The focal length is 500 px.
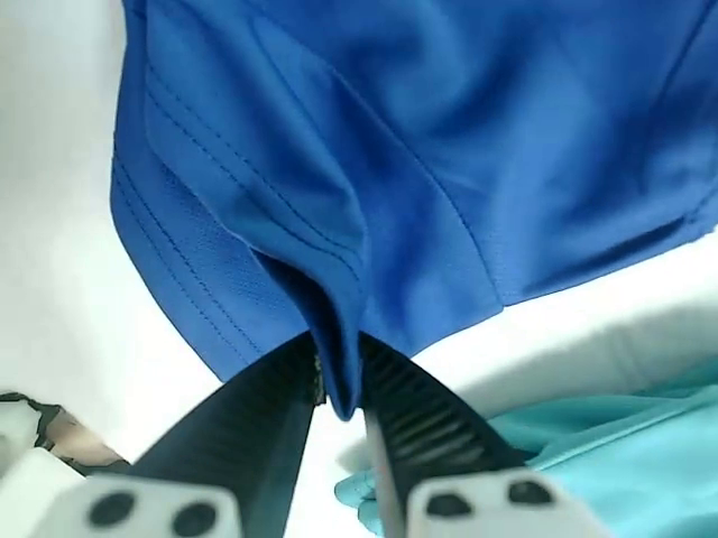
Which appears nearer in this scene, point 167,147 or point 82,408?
point 167,147

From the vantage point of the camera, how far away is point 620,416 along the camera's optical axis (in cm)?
17.0

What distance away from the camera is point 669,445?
0.157 meters

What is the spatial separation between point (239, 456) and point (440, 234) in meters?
0.092

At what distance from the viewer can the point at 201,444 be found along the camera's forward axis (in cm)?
8.9

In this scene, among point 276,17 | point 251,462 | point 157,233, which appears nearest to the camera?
point 251,462

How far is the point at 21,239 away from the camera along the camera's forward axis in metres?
0.176

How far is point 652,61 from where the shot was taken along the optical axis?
0.135m

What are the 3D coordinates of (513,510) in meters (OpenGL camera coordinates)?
(0.021, -0.035, -0.073)

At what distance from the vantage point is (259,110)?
137mm

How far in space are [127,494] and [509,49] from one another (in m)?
0.129

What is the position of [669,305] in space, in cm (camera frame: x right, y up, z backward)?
(10.0, -1.2, -17.0)

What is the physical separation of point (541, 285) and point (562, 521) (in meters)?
0.099

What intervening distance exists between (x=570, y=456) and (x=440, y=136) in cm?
10.8

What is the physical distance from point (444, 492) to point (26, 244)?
0.170 metres

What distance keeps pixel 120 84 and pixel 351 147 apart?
69mm

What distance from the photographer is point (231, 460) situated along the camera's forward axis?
0.282ft

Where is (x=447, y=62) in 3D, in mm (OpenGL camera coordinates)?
(20, 55, -135)

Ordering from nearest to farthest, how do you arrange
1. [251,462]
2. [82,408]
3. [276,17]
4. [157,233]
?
[251,462] < [276,17] < [157,233] < [82,408]

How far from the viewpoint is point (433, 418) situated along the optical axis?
0.323ft

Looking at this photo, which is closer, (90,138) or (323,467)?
(90,138)

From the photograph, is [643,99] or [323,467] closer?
[643,99]

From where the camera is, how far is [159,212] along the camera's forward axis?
0.504 feet
